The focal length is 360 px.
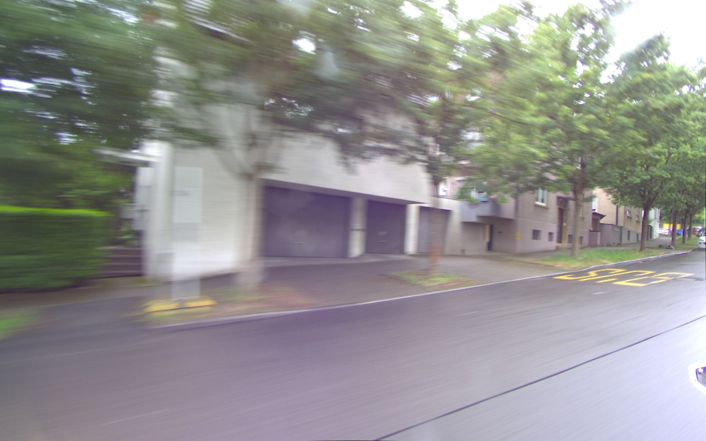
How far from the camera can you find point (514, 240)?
51.7ft

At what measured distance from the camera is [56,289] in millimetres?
8402

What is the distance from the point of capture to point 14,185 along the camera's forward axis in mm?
7654

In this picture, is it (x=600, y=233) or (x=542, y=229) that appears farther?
(x=600, y=233)

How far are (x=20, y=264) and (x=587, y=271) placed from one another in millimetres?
15547

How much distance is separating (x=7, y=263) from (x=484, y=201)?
61.1 feet

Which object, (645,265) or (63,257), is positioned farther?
(645,265)

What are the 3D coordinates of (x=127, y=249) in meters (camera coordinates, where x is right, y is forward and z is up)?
(-7.07, 11.22, -0.79)

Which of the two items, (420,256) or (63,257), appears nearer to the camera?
(63,257)

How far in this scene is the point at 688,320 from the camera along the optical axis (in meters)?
5.65

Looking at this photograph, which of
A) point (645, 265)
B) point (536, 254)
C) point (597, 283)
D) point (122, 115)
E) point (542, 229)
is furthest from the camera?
point (542, 229)

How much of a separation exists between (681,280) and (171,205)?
13.7m

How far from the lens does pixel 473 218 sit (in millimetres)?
20896

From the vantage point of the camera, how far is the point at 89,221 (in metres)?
8.54

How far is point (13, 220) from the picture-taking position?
7.88 metres

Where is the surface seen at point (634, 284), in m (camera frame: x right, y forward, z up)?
(7.11, 9.22, -1.49)

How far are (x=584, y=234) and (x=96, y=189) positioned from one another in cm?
2860

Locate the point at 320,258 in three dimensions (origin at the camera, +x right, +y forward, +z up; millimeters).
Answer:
(-1246, 12716, -1187)

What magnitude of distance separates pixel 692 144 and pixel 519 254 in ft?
34.4

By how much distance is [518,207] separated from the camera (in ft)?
62.7

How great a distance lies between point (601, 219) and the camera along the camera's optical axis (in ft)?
102

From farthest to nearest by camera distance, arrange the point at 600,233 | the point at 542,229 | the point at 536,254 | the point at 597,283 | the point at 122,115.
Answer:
the point at 600,233 → the point at 542,229 → the point at 536,254 → the point at 597,283 → the point at 122,115

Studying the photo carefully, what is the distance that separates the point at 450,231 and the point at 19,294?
52.3 feet
